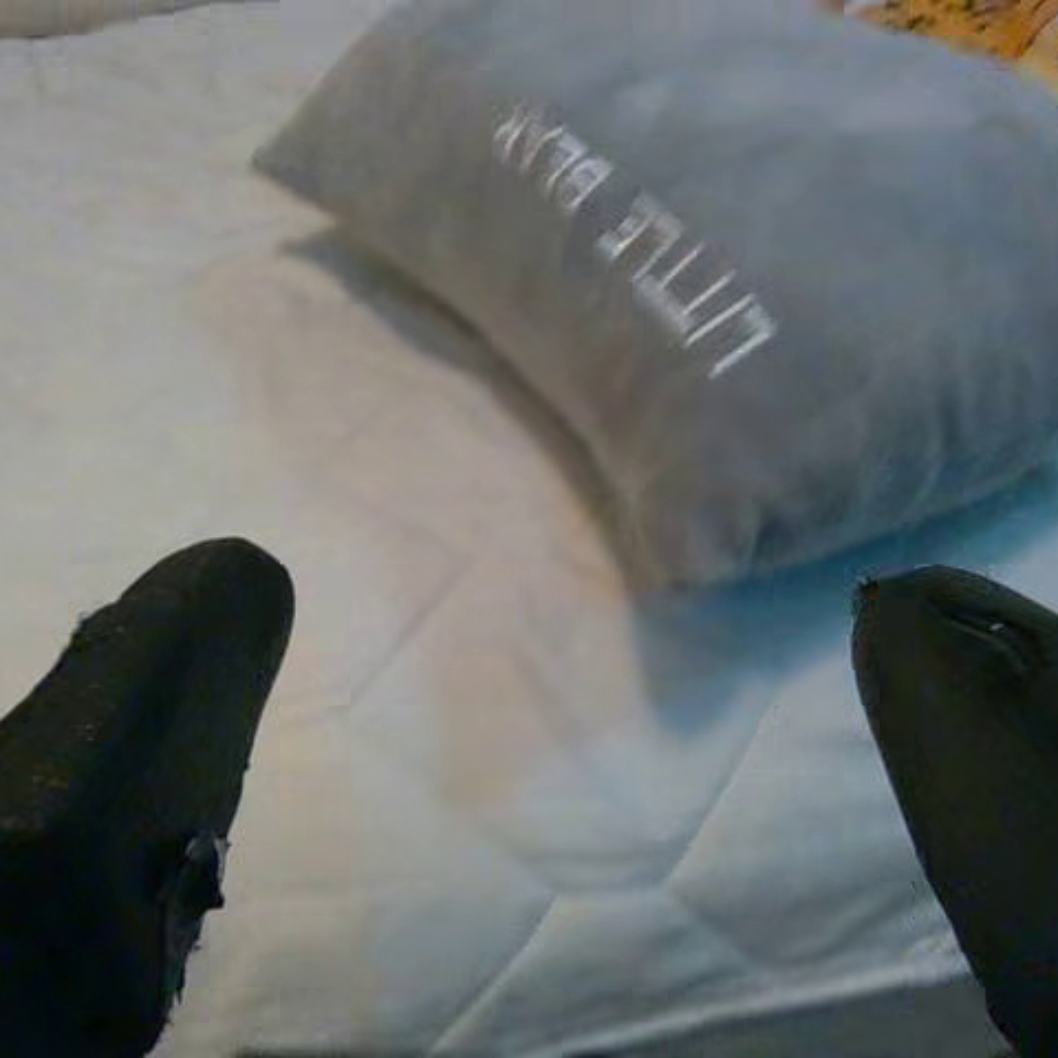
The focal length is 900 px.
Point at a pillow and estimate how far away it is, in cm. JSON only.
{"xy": [757, 241], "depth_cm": 27.0}
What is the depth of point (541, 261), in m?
0.319
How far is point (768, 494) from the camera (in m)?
0.251
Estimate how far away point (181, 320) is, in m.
0.496
